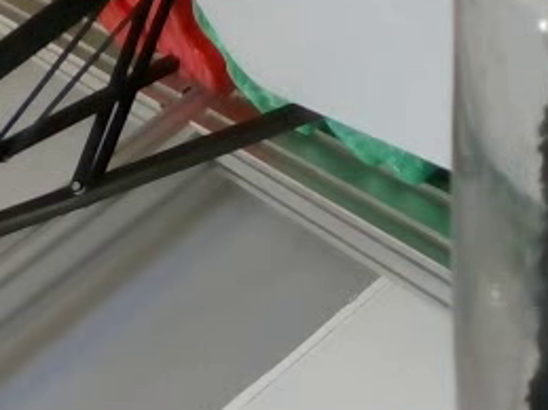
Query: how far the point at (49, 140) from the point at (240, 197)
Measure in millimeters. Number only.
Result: 193
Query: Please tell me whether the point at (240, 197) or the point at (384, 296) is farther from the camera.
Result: point at (240, 197)
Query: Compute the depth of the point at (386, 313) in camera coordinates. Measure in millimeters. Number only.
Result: 890
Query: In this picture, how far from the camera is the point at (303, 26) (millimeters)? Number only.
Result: 672
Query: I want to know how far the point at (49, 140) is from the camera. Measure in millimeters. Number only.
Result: 1176
